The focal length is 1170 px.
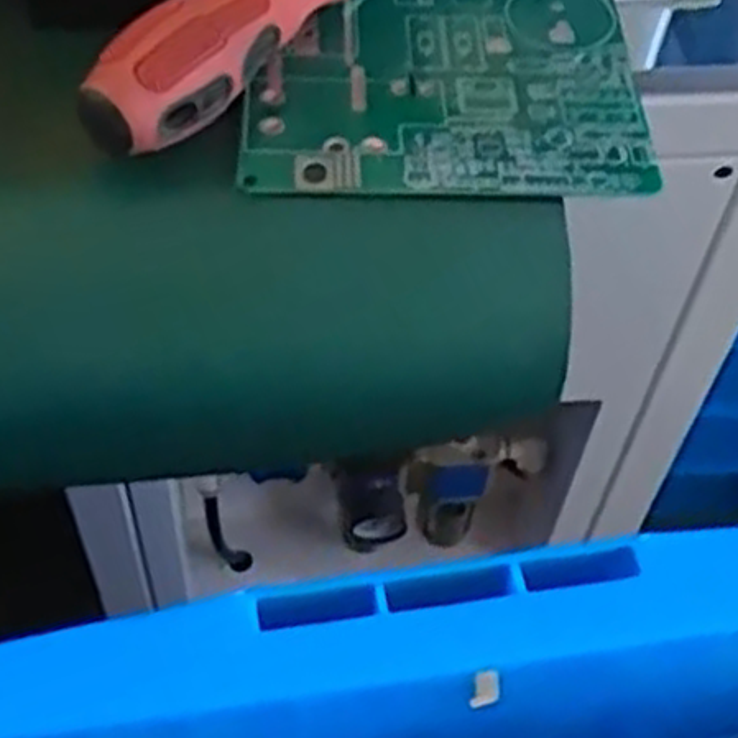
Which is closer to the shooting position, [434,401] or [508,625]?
[508,625]

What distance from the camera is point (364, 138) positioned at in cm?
34.1

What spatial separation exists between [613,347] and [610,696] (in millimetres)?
370

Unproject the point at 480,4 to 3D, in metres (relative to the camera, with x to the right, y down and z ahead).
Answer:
(0.037, -0.122, 0.385)

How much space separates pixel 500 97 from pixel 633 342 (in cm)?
37.9

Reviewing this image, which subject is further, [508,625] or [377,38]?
[377,38]

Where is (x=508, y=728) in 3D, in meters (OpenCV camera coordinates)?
(0.042, 0.109, 0.367)

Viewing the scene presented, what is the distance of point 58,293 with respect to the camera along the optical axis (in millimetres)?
337

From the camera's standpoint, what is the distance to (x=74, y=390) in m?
0.345

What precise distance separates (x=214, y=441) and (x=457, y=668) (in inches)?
4.00

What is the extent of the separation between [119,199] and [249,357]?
0.060m

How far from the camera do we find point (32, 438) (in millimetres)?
352

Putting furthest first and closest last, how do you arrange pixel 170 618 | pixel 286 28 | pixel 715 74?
pixel 715 74
pixel 286 28
pixel 170 618

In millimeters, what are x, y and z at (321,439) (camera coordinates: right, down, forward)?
(-15, 22, 367)

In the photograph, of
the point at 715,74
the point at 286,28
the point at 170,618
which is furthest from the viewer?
the point at 715,74

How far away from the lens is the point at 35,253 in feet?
1.098

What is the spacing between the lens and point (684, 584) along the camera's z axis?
0.333 m

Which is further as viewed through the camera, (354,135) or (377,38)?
(377,38)

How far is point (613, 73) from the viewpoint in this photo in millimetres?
365

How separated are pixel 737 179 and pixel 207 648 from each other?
15.64 inches

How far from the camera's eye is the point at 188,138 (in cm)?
33.3

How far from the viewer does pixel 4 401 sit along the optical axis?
34.3 cm

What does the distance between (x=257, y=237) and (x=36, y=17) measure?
0.110m
